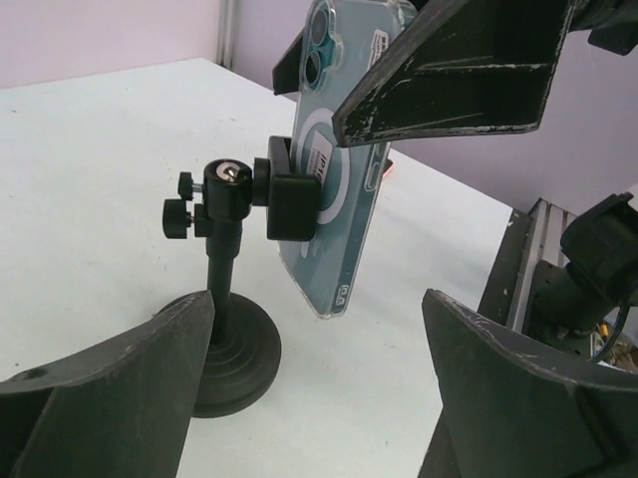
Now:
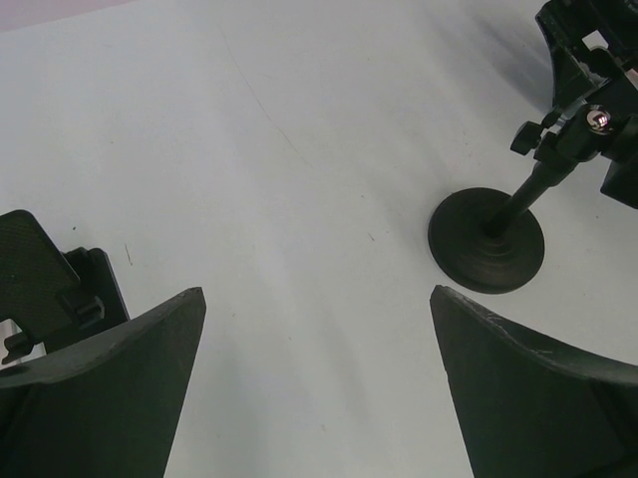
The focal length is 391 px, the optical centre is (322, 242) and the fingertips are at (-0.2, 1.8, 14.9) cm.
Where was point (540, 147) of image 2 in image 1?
[196, 223]
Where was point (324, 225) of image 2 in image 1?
out of view
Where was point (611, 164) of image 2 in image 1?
[265, 211]
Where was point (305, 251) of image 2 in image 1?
out of view
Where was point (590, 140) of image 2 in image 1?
[232, 195]
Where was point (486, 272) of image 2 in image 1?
[227, 386]
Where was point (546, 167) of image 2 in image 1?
[215, 240]
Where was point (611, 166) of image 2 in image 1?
[266, 213]
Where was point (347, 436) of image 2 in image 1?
out of view
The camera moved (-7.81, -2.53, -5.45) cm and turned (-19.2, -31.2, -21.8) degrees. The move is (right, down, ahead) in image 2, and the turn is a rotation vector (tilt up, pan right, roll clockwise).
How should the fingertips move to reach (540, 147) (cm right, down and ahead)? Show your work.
In image 1: (196, 223)
Lens distortion: small
With the camera's turn undone = (196, 223) rotated by (19.2, 31.2, 21.8) degrees = (455, 78)
Parallax in x = 455 − 540 = -85 px
Pixels from centre = 455 − 322 = 133 px
Depth = (focal length × move right − pixels from centre × move ahead) ÷ parallax = (391 × (-7.81) − 133 × (-5.45)) ÷ (-85) = (-3053.71 − (-724.85)) ÷ (-85) = -2328.86 ÷ (-85) = 27.4 cm
Right of the camera ≈ 15.5 cm
Down from the camera ≈ -6.7 cm
Offset = (right, down, depth) − fingertips = (15.5, -6.7, 27.4) − (-0.2, 1.8, 14.9) = (15.7, -8.5, 12.5) cm
Between the fingers? no
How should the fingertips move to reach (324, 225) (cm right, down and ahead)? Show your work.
In image 1: out of view, so can't triangulate
Depth ≈ 39.6 cm
Right of the camera = (x − centre x) × depth ÷ focal length = (324 − 322) × 39.6 ÷ 391 = 0.2 cm
Down from the camera = (y − centre y) × depth ÷ focal length = (225 − 242) × 39.6 ÷ 391 = -1.7 cm
Offset = (right, down, depth) − fingertips = (0.2, -1.7, 39.6) − (-0.2, 1.8, 14.9) = (0.4, -3.5, 24.7) cm
Between the fingers? no
